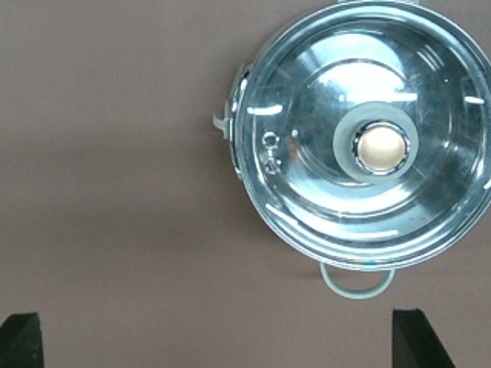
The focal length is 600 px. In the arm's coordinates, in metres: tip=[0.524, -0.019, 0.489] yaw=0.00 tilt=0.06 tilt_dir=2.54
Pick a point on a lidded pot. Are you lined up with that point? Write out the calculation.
Lidded pot: pixel (372, 132)
Where the gripper would land: (263, 139)
Gap right in the image ~ 0.088 m
Gap up in the image ~ 0.012 m
Image right, in the arm's axes = (cos(yaw), sin(yaw)) = (cos(0.00), sin(0.00)) = (1.000, 0.000)
Image up, in the arm's axes = (-sin(yaw), cos(yaw)) = (0.000, 1.000)
Move = gap right * image right + gap up * image up = 0.088 * (1.000, 0.000) + 0.012 * (0.000, 1.000) = (0.088, 0.012) m
Goal = tip + move = (0.524, -0.019) + (0.088, 0.012) = (0.612, -0.007) m
Length of the move = sqrt(0.088**2 + 0.012**2) = 0.089 m
Lined up (within 0.02 m)? 0.089 >= 0.02, so no
